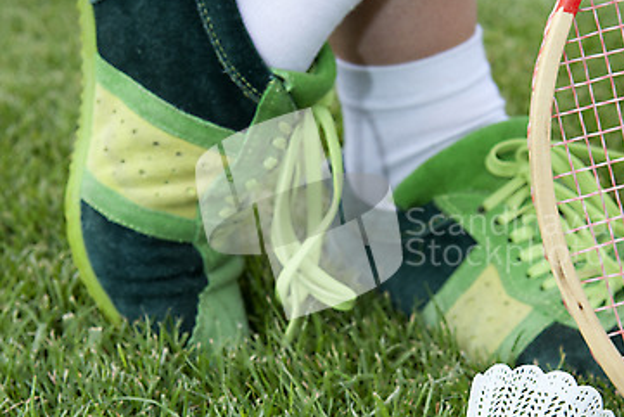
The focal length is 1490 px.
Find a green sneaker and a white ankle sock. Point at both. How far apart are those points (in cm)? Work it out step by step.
Green sneaker: at (519, 284), depth ~ 59.8 cm
White ankle sock: at (415, 108), depth ~ 64.7 cm
Difference in the image plane ~ 8.5 cm
Depth difference = 64.7 - 59.8 = 4.9 cm
Total distance = sqrt(difference in the image plane**2 + depth difference**2) = sqrt(8.5**2 + 4.9**2) = 9.8 cm
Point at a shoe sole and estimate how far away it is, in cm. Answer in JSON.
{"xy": [85, 90], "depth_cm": 59.7}
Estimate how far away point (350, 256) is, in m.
0.633
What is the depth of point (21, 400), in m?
0.560
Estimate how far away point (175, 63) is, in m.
0.565
